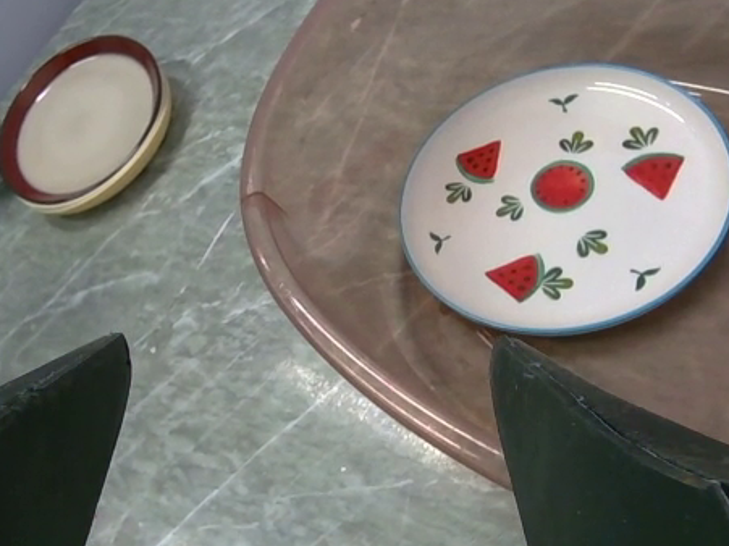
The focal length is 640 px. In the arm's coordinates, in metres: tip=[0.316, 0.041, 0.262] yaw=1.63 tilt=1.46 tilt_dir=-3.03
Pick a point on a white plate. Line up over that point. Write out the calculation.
White plate: pixel (569, 199)
Where the gripper would land: (513, 537)
Offset right in the image: about 0.068 m
Offset up in the image: about 0.199 m
Image right, in the arm's axes = (cos(yaw), sin(yaw)) = (cos(1.63), sin(1.63)) = (-0.059, 0.998)
Image up, in the arm's axes = (-sin(yaw), cos(yaw)) = (-0.998, -0.059)
Move = offset right * image right + offset up * image up = 0.068 * (-0.059, 0.998) + 0.199 * (-0.998, -0.059) = (-0.203, 0.056) m
Goal = tip + move = (0.316, 0.041) + (-0.203, 0.056) = (0.113, 0.097) m
Length of the move = sqrt((-0.203)^2 + 0.056^2) = 0.211 m
Lined up before moving (within 0.02 m)? 0.211 >= 0.02, so no
